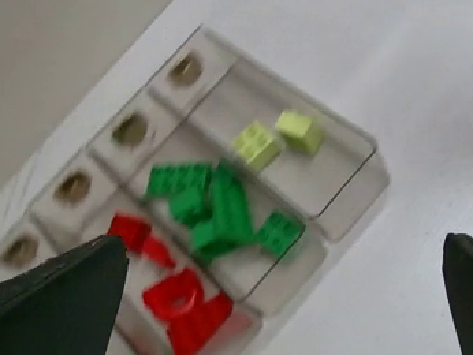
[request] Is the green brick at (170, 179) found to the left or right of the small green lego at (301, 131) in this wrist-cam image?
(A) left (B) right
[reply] A
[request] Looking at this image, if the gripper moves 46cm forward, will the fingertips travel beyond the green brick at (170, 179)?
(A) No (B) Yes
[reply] B
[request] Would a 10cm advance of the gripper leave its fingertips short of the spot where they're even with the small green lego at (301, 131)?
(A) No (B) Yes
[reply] B
